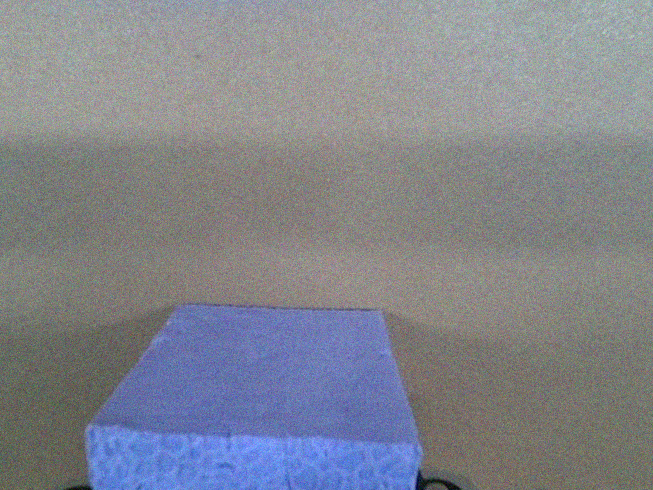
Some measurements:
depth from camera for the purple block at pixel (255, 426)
approximately 98mm
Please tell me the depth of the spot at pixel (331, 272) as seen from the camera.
approximately 157mm
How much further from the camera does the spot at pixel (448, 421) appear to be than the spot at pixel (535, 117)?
approximately 24mm
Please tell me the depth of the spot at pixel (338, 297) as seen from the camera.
approximately 159mm
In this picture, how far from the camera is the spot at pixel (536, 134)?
approximately 148mm
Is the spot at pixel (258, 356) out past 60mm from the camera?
yep
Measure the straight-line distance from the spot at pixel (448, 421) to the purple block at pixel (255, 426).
approximately 91mm
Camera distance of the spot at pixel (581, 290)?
approximately 160mm
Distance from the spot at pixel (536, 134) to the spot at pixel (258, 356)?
approximately 93mm
